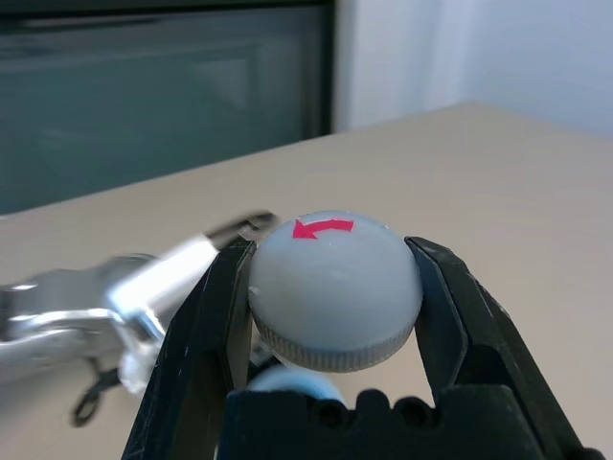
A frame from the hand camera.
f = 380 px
Width of the grey cap at pixel (x=334, y=288) greater than 10 cm? Return a boolean.
false
What's the range from the camera to the grey cap at pixel (x=334, y=288), in cm? Digits only.
10.3
